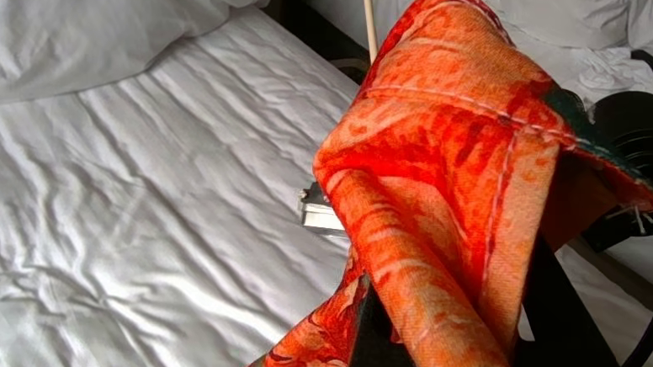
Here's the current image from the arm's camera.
[request] I need to know which of the surface at (21, 174) and the surface at (0, 311) is farther from the camera.
[reply] surface at (21, 174)
[request] Estimate the distance between the camera and the surface at (284, 153). [centimeters] Number only.
[reply] 85.4
[request] What's the depth of the surface at (13, 137) in this frame? [centimeters] Number only.
[reply] 81.6
[request] Which sits in front relative to the camera, the surface at (291, 289) or the surface at (57, 169)?
[reply] surface at (291, 289)
[request] Tell me the distance from the viewpoint to the surface at (109, 67). [centimeters] Number only.
[reply] 93.2
[request] What's the straight distance from the surface at (13, 137) over to the surface at (291, 289)? [centimeters] Number only.
[reply] 46.1
[request] Calculate the distance from the surface at (21, 174) to the surface at (0, 311). [centimeters] Number only.
[reply] 22.4
